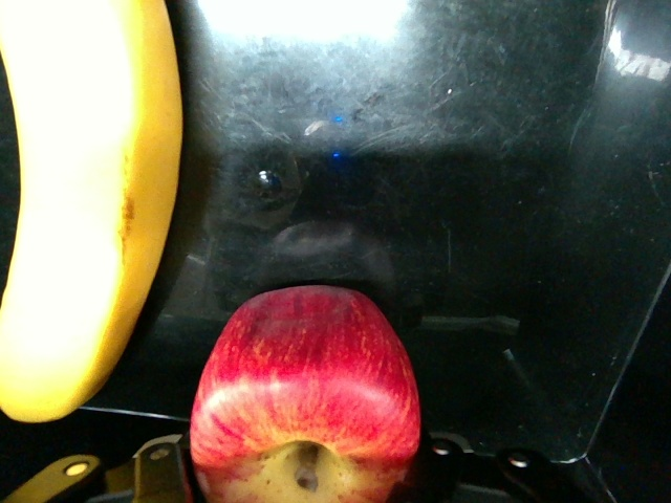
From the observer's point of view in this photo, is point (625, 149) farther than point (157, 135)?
Yes

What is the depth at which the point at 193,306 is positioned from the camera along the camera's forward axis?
0.155 meters

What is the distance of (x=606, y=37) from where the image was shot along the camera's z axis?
121 millimetres

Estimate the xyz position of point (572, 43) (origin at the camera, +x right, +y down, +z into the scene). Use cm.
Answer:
(7.1, -6.4, 12.2)

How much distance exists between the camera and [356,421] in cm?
9.9

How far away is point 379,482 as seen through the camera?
0.347 ft

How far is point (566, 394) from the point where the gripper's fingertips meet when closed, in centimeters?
10.6

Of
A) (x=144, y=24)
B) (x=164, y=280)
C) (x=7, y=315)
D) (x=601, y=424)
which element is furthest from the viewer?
(x=601, y=424)

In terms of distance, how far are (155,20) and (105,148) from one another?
0.035 meters

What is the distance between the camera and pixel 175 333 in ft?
0.521

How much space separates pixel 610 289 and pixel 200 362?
161mm

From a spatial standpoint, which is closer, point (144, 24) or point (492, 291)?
point (144, 24)

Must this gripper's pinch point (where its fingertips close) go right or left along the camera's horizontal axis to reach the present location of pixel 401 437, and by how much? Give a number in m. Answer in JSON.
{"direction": "right", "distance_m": 0.026}

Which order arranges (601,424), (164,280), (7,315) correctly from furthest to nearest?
1. (601,424)
2. (164,280)
3. (7,315)

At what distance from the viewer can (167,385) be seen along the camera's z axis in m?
0.169

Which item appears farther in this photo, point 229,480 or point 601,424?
point 601,424

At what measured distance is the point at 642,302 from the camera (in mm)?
153

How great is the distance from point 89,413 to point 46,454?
0.020m

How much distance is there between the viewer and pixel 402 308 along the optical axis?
0.511ft

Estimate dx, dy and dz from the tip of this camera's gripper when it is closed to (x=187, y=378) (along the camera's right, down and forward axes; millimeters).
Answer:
(-52, -11, 3)

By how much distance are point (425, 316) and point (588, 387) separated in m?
0.078

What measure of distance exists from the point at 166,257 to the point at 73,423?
90 mm

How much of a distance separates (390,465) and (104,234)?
0.097 meters

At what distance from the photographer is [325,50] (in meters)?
0.124

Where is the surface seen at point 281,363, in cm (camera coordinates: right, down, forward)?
(-1.4, 2.6, 9.9)

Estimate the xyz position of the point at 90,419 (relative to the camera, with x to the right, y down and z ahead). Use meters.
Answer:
(-0.106, 0.070, 0.173)

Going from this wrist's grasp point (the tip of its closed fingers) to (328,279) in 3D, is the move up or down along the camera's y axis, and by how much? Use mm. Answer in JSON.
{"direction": "up", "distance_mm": 54}
